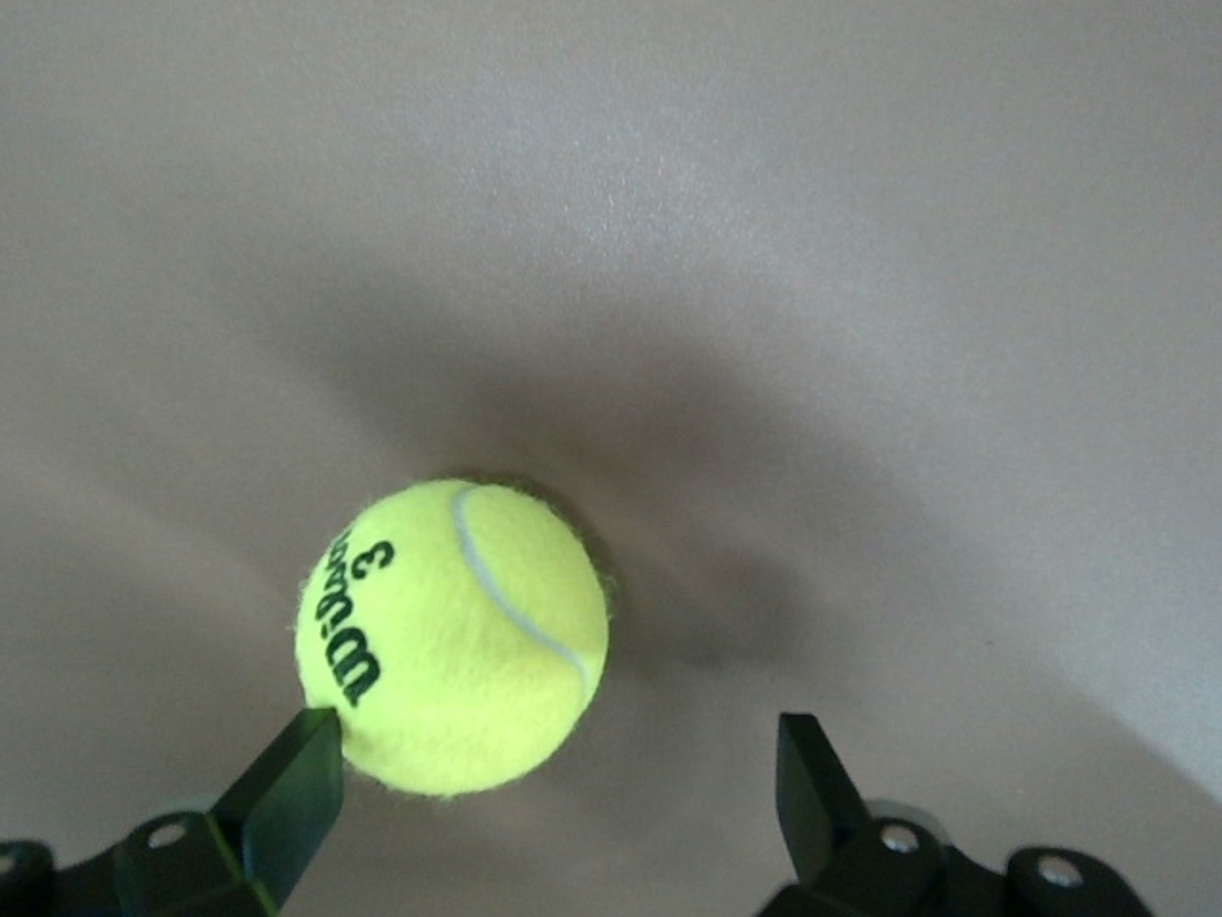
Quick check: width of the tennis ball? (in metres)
0.064 m.
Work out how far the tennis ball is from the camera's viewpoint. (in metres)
0.142 m.
